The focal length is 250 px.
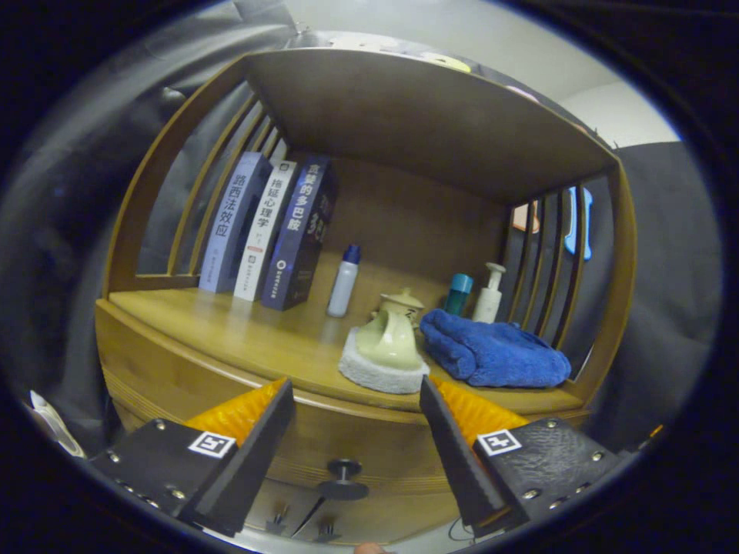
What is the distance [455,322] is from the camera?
299 mm

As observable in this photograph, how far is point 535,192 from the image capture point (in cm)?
40.7

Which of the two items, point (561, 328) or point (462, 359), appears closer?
point (462, 359)

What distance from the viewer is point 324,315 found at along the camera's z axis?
39.8 centimetres

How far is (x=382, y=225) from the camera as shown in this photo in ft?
1.692

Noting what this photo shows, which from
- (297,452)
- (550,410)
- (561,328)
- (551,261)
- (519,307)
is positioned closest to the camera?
(297,452)

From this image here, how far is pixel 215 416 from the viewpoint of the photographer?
0.262 feet

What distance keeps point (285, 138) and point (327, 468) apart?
0.618 meters

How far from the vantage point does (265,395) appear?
11.6 cm

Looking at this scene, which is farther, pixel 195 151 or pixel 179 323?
pixel 195 151

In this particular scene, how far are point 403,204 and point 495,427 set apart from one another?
19.93 inches

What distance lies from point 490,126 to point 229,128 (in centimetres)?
37.1

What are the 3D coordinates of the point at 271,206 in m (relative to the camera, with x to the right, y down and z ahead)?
(-0.144, -0.121, 0.340)

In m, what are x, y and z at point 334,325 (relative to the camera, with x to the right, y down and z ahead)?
(-0.048, 0.078, 0.341)

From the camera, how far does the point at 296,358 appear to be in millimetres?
192

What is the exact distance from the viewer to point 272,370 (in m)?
0.157

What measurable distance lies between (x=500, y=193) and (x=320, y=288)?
45.7 centimetres

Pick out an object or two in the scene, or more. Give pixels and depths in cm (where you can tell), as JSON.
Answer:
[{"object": "countertop", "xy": [232, 327], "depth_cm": 21.3}, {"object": "wooden cabinet", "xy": [432, 115], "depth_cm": 29.6}, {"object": "dark round knob", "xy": [343, 477]}, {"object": "drawer", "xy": [355, 446], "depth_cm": 13.8}, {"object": "blue cap", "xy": [353, 251], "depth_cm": 42.4}, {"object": "white pump bottle", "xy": [489, 292], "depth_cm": 43.6}]
